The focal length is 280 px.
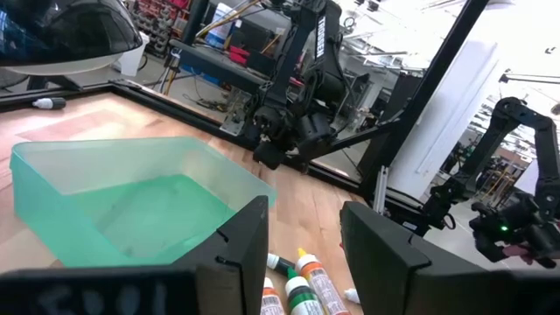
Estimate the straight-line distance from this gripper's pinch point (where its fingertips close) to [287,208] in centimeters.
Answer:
40.8

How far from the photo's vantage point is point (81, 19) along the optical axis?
244 mm

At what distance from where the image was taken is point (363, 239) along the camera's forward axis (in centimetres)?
8.5

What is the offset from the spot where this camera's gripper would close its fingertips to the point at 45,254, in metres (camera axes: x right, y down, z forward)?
(-0.225, 0.066, 0.145)

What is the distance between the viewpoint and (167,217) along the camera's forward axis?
1.189ft

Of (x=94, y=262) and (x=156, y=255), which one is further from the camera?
(x=156, y=255)

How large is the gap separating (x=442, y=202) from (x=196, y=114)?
664 mm

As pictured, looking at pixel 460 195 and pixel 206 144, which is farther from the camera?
pixel 460 195

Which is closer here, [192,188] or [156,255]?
[156,255]

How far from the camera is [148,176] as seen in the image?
1.347 ft

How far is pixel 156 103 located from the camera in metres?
0.675

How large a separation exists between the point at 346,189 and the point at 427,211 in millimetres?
224

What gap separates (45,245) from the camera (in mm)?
262

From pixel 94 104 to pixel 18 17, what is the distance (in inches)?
14.47

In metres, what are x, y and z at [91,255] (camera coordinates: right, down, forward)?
(-0.160, 0.080, 0.234)

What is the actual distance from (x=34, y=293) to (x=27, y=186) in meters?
0.309

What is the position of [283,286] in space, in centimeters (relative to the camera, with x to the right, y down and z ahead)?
(0.1, 14.6, 32.7)

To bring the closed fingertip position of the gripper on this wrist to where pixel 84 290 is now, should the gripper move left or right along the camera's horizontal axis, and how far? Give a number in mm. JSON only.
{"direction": "left", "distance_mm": 35}

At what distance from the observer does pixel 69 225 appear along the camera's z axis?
0.243 m

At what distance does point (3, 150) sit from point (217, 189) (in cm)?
27.1

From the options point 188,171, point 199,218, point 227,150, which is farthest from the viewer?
point 227,150

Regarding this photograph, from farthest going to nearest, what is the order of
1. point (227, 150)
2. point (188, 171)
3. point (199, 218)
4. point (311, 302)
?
point (227, 150), point (188, 171), point (199, 218), point (311, 302)

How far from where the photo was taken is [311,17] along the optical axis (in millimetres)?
588

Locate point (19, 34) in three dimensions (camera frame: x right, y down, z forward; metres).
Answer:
(-0.218, -0.104, 0.233)

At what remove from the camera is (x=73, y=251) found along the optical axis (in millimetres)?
248

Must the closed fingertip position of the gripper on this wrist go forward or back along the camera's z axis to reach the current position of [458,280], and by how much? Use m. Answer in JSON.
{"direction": "back", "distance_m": 0.061}

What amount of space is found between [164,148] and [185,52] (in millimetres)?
594
